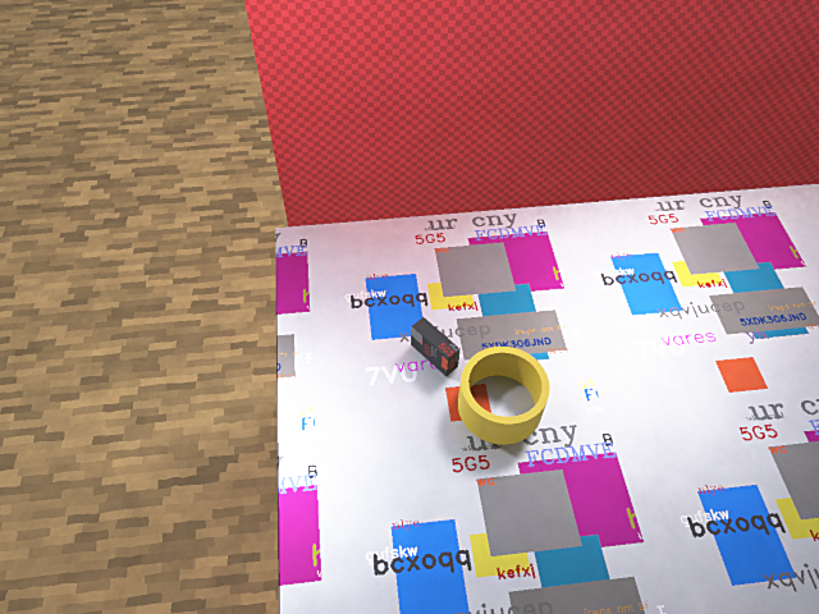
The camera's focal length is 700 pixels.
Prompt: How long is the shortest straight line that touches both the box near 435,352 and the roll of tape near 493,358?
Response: Approximately 1.9cm.

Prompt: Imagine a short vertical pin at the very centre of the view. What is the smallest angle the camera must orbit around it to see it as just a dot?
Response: Approximately 36 degrees.

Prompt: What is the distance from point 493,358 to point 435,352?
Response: Approximately 6.3cm.

